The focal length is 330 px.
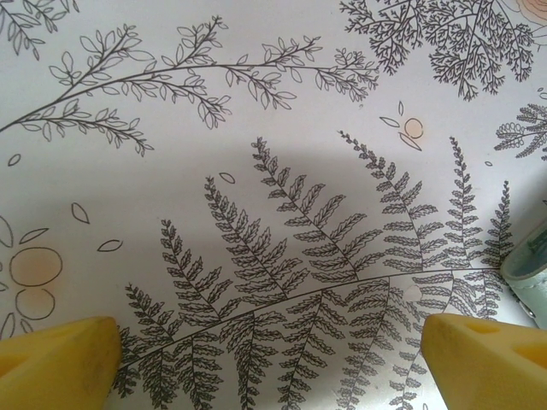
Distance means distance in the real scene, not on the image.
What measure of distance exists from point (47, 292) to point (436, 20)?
156mm

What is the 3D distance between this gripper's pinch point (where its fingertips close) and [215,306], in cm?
2.2

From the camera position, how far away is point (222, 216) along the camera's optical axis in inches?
4.02

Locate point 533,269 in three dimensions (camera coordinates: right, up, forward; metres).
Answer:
(0.087, -0.022, 0.112)

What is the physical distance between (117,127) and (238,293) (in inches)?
2.40

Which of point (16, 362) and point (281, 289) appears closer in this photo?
point (16, 362)

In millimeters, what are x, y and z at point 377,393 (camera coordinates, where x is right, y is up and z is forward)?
(34, -63, 111)

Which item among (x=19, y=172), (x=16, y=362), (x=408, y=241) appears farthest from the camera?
(x=408, y=241)

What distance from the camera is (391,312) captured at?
0.113 m

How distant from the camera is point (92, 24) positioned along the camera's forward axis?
96 millimetres

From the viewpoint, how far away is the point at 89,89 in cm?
9.5

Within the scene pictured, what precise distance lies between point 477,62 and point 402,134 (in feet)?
0.144

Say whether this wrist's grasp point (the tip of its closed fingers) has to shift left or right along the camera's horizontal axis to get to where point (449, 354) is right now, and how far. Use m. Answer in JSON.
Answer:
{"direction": "right", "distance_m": 0.043}

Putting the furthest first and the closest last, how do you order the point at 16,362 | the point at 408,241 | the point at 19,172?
the point at 408,241, the point at 19,172, the point at 16,362

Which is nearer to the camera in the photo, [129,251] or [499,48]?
[129,251]

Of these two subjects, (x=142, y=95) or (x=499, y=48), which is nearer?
(x=142, y=95)

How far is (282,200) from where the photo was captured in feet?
0.349

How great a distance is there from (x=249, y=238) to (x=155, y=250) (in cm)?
2.8

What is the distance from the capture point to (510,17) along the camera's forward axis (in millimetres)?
129

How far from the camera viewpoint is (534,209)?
0.419ft

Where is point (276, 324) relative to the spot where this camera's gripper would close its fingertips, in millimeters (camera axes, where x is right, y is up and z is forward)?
(-2, -3, 11)

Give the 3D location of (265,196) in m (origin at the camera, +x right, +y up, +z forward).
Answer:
(-0.003, 0.003, 0.105)

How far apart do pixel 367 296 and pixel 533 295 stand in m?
0.058

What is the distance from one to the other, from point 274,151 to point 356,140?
0.029 m

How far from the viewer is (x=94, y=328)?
0.078 m

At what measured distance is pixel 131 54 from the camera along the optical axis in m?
0.098

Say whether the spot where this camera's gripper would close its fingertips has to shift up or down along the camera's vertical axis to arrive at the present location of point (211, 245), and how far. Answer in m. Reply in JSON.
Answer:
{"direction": "up", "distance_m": 0.022}
